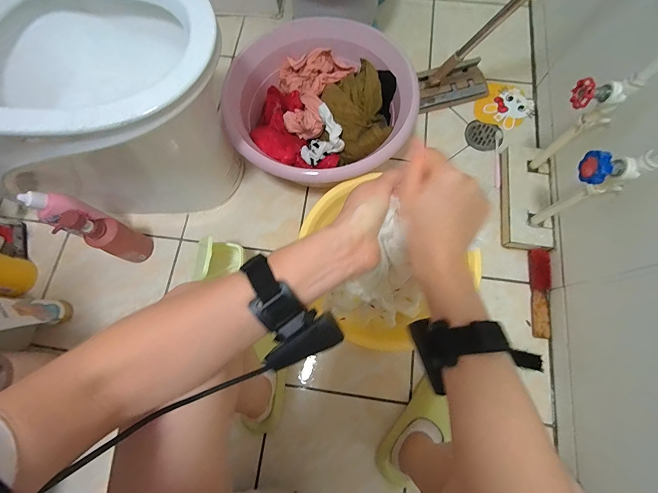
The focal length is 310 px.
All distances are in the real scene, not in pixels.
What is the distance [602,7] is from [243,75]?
0.826m

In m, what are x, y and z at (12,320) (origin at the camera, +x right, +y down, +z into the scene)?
(-0.659, 0.154, 0.653)

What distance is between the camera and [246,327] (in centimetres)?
25.4

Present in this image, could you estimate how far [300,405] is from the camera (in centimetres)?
70.2

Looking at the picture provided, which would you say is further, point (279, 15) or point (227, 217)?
point (279, 15)

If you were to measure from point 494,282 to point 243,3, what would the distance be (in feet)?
3.738

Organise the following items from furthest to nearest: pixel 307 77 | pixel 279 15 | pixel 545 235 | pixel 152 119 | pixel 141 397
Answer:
pixel 279 15, pixel 307 77, pixel 545 235, pixel 152 119, pixel 141 397

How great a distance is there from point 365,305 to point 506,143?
0.709m

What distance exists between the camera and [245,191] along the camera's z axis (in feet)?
2.828

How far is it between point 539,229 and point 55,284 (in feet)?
4.036

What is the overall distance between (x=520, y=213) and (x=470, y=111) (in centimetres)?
34.8

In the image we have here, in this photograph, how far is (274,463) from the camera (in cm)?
69.5

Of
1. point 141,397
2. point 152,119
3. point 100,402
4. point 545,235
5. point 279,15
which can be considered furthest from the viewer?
point 279,15

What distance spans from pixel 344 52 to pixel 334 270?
2.666 feet

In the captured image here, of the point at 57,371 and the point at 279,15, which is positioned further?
the point at 279,15

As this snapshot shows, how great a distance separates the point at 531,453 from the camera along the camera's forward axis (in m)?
0.203

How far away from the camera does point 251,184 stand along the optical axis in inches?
34.05

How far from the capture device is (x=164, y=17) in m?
0.621

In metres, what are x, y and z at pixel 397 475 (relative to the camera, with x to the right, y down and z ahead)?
(0.143, 0.479, 0.655)

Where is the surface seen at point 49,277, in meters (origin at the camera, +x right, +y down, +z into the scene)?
(-0.716, 0.080, 0.806)

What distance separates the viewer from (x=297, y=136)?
0.771 metres

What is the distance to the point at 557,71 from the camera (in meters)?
0.835

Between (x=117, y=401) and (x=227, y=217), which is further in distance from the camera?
(x=227, y=217)
